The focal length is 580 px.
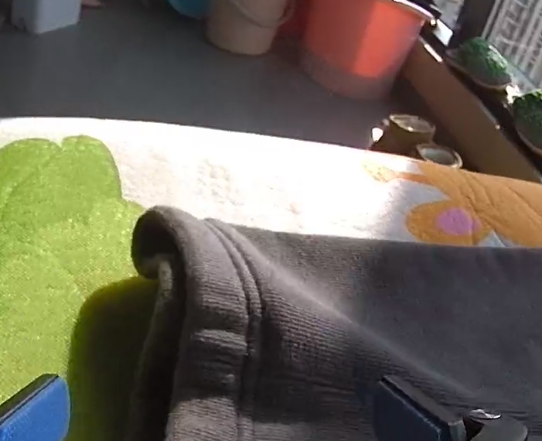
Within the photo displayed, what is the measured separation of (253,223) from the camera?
0.329 m

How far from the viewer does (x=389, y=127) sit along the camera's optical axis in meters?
1.402

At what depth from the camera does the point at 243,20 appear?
1.742 meters

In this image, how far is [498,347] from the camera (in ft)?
0.946

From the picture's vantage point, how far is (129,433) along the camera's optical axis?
0.199 metres

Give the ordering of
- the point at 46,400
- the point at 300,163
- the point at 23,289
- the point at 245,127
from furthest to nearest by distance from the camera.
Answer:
the point at 245,127
the point at 300,163
the point at 23,289
the point at 46,400

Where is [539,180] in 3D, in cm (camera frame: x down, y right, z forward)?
(-9.5, 61.5, 122.6)

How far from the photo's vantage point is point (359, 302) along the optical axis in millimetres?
281

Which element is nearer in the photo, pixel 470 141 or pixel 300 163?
pixel 300 163

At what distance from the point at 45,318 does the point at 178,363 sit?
0.244 ft

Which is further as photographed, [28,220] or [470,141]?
[470,141]

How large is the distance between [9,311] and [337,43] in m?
1.620

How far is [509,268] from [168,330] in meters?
0.226

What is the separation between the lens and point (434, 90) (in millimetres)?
1668

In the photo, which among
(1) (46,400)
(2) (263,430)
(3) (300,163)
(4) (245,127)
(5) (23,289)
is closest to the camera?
(1) (46,400)

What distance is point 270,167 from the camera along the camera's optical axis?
377mm

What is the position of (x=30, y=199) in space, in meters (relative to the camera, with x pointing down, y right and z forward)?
(-0.012, -0.130, 0.296)

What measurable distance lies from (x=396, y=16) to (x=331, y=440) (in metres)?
1.624

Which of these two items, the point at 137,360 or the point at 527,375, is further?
the point at 527,375

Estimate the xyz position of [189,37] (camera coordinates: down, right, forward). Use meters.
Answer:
(-0.596, -0.258, 1.809)

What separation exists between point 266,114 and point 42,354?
134.2cm

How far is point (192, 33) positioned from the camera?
6.006 ft

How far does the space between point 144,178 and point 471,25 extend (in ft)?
5.310
